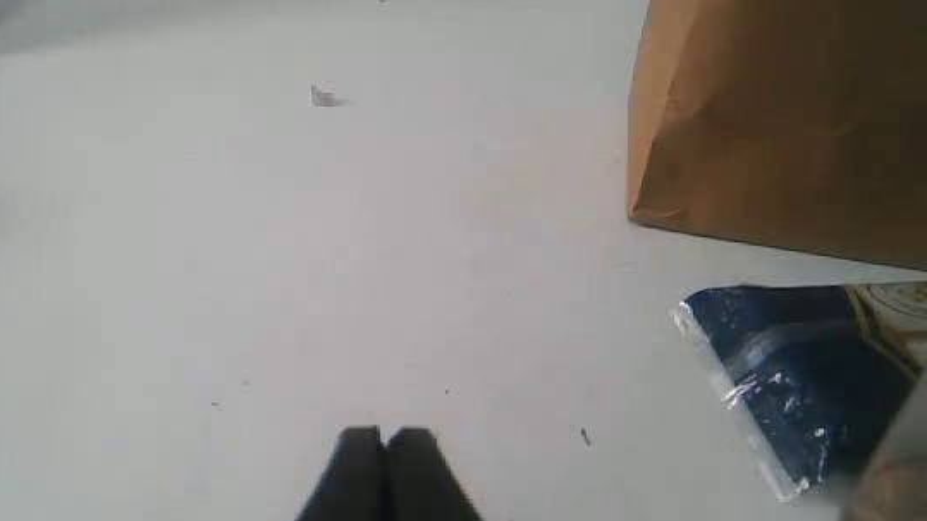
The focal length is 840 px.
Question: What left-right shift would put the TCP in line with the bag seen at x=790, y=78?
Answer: The off-center distance of the bag seen at x=790, y=78 from the gripper centerline is 16.8 cm to the right.

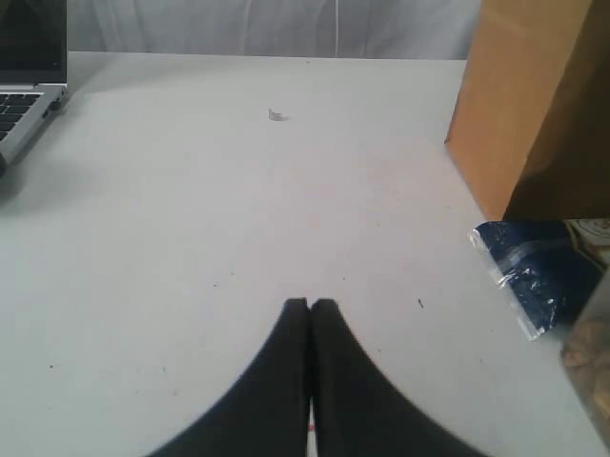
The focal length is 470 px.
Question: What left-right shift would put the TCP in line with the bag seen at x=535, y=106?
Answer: The off-center distance of the bag seen at x=535, y=106 from the gripper centerline is 15.7 cm to the right.

